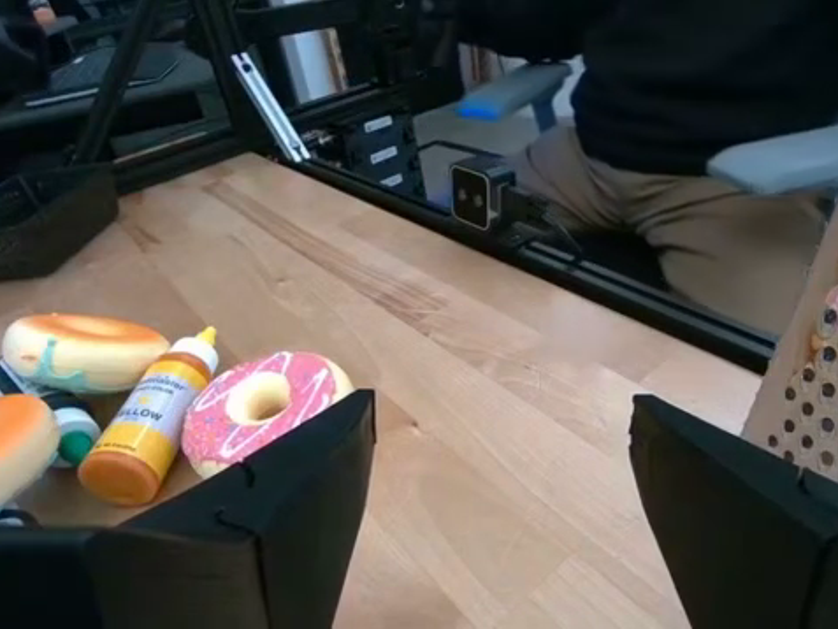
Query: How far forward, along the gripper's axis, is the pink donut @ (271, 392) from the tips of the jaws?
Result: 0.163 meters from the fingertips.
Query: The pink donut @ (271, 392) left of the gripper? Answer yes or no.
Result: yes
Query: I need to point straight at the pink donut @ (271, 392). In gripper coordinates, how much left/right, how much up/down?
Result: It's 0.100 meters left and 0.079 meters down in the gripper's frame.
